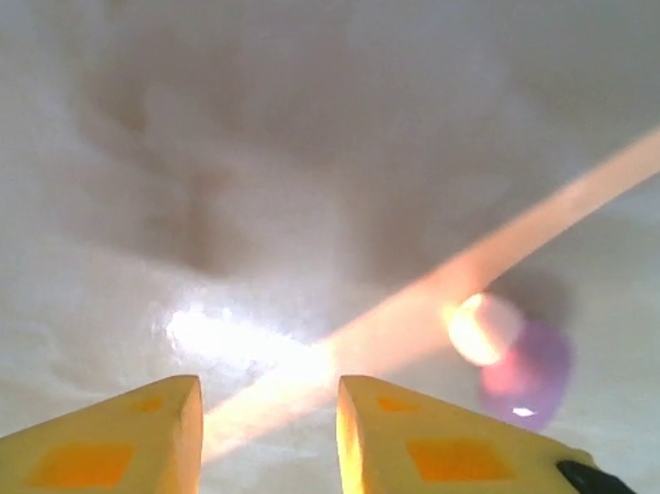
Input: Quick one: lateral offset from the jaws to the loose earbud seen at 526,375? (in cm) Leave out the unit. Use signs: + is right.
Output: +4.7
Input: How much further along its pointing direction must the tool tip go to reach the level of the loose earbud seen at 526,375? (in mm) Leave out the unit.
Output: 9
